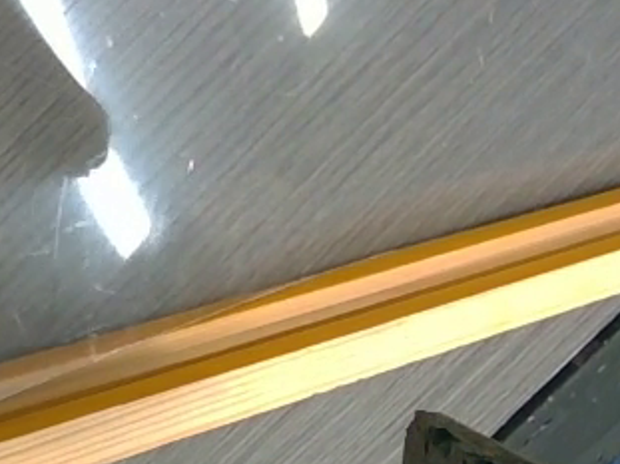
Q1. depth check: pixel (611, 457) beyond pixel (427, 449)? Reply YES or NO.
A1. YES

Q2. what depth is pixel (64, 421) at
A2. Roughly 17.1 centimetres.

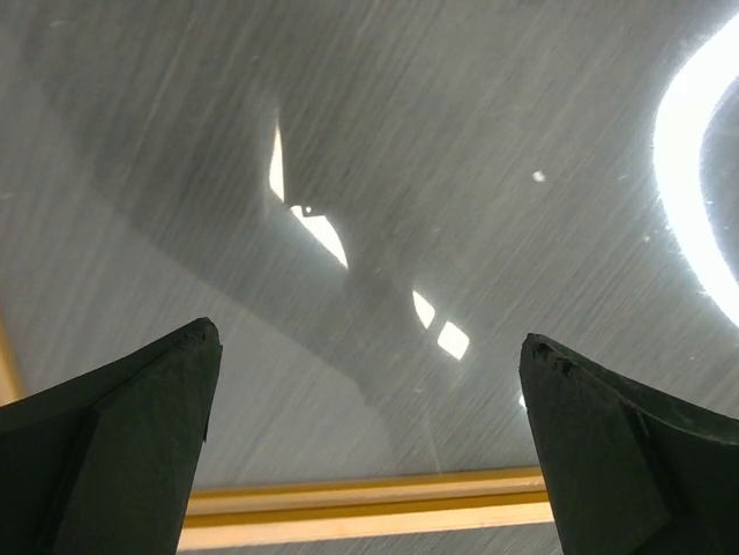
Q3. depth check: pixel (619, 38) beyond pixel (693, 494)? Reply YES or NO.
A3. YES

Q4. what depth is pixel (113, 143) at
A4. Roughly 18.6 centimetres.

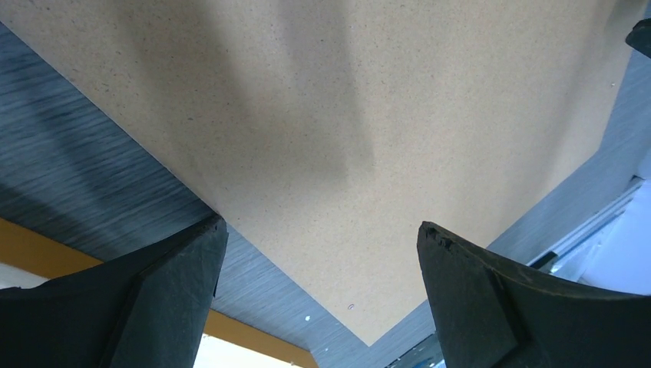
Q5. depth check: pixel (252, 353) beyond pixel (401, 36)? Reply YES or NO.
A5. YES

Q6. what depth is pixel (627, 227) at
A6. Roughly 58.0 centimetres.

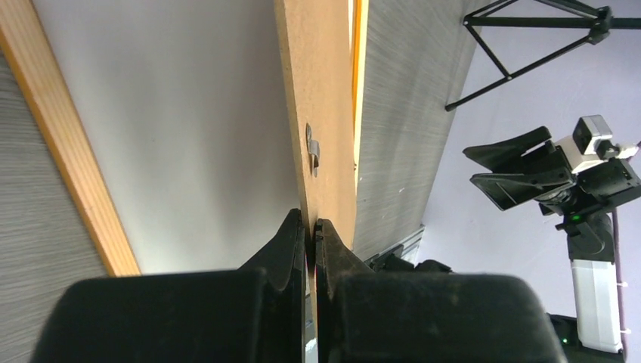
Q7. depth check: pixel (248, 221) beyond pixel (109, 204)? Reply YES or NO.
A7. YES

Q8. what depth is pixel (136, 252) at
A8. Roughly 25.6 centimetres.

